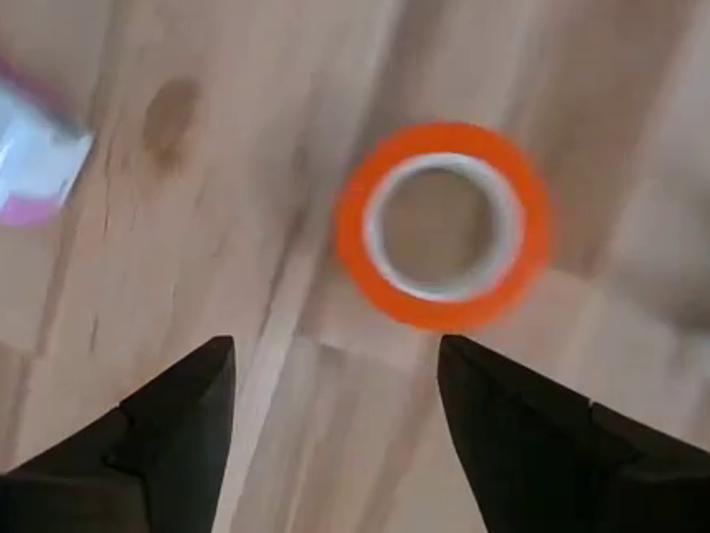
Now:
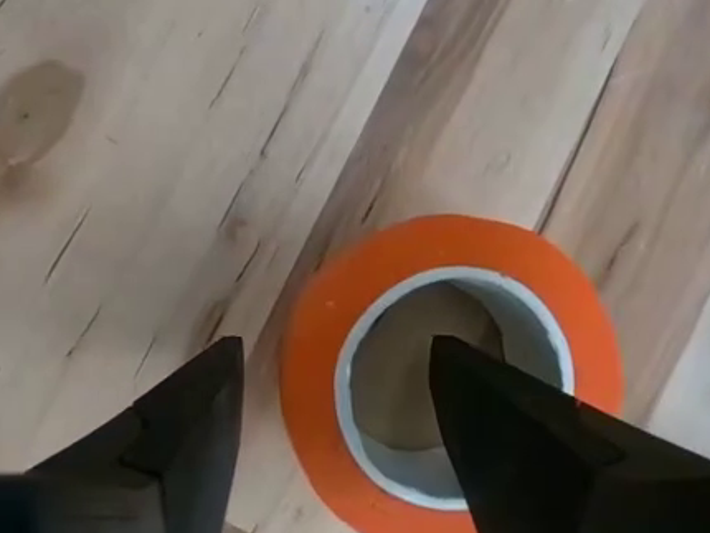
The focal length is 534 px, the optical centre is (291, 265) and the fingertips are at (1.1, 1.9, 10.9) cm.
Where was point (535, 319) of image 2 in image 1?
[493, 183]
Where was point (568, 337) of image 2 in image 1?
[518, 193]
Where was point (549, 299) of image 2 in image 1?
[503, 172]
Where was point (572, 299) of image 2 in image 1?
[517, 172]
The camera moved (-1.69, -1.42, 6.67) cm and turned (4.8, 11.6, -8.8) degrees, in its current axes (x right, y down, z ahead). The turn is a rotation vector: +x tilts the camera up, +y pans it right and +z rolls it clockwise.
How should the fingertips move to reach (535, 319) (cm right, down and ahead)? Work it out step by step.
Match in image 1: (493, 183)
Lens distortion: small
Corrected for the turn = (493, 183) rotated by (-4.8, -11.6, 8.8) degrees = (382, 253)
Shift in x = 382 − 535 = -153 px
Pixels from centre = 382 − 291 = 91 px
Depth = (focal length × move right − pixels from centre × move ahead) ÷ shift = (534 × (-1.69) − 91 × 6.67) ÷ (-153) = (-902.46 − 606.97) ÷ (-153) = -1509.43 ÷ (-153) = 9.9 cm
Right of the camera = (x − centre x) × depth ÷ focal length = (535 − 291) × 9.9 ÷ 534 = 4.5 cm
Down from the camera = (y − centre y) × depth ÷ focal length = (319 − 265) × 9.9 ÷ 534 = 1.0 cm
From the fingertips = (right, down, depth) − fingertips = (4.5, 1.0, 9.9) − (1.1, 1.9, 10.9) = (3.4, -0.9, -1.0) cm
Is that point where the fingertips would close? maybe
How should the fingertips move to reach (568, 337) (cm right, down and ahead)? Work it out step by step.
Match in image 1: (518, 193)
Lens distortion: small
Corrected for the turn = (518, 193) rotated by (-4.8, -11.6, 8.8) degrees = (403, 266)
Shift in x = 403 − 568 = -165 px
Pixels from centre = 403 − 291 = 112 px
Depth = (focal length × move right − pixels from centre × move ahead) ÷ shift = (534 × (-1.69) − 112 × 6.67) ÷ (-165) = (-902.46 − 747.04) ÷ (-165) = -1649.5 ÷ (-165) = 10.0 cm
Right of the camera = (x − centre x) × depth ÷ focal length = (568 − 291) × 10.0 ÷ 534 = 5.2 cm
Down from the camera = (y − centre y) × depth ÷ focal length = (337 − 265) × 10.0 ÷ 534 = 1.3 cm
From the fingertips = (right, down, depth) − fingertips = (5.2, 1.3, 10.0) − (1.1, 1.9, 10.9) = (4.1, -0.6, -0.9) cm
Is that point where the fingertips would close? maybe
